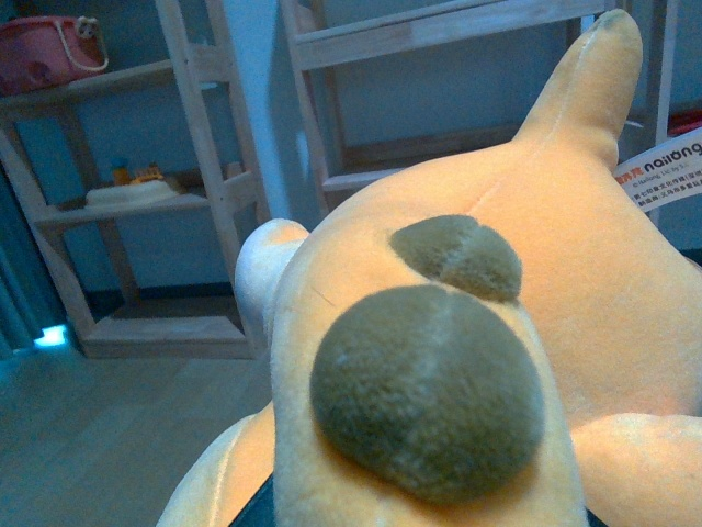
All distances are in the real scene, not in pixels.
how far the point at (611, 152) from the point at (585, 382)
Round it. approximately 8cm
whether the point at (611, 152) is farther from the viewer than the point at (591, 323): yes
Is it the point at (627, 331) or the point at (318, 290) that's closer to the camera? the point at (318, 290)
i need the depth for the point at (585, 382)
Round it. approximately 10cm
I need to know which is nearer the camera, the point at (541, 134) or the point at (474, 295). the point at (474, 295)
